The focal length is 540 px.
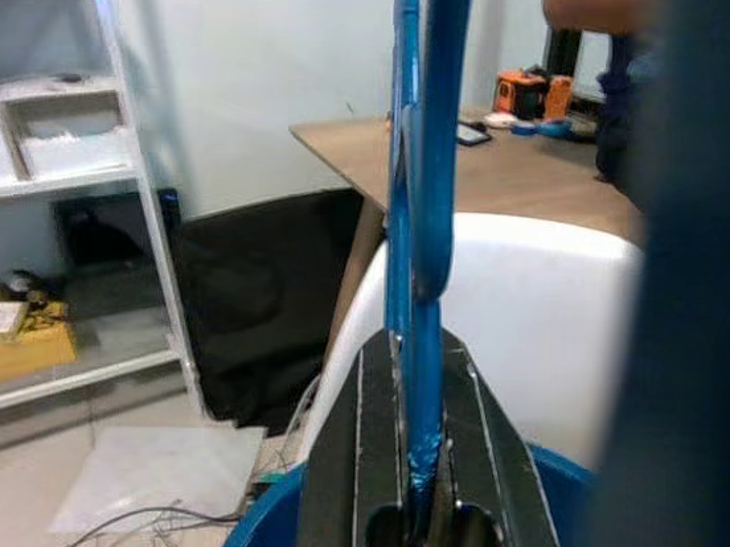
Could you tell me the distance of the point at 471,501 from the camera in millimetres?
66

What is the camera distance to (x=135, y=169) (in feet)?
3.325

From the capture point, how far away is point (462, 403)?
0.076 metres

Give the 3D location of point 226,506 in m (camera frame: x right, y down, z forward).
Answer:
(-0.269, 0.456, 1.047)

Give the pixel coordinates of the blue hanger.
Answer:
(418,159)

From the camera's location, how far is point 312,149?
901 millimetres

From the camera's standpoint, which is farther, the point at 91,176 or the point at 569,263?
the point at 91,176

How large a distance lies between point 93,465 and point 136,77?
837 millimetres

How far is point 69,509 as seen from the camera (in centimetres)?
104.3

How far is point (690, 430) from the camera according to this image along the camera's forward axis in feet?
0.218

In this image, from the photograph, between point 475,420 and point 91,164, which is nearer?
point 475,420

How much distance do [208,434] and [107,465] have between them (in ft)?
0.682

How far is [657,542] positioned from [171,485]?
3.858 ft

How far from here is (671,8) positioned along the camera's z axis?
6.3 cm

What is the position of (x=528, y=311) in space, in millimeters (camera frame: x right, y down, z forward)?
(145, 34, 473)

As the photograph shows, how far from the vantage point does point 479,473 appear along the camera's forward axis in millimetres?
69

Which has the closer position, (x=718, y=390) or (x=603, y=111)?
(x=718, y=390)
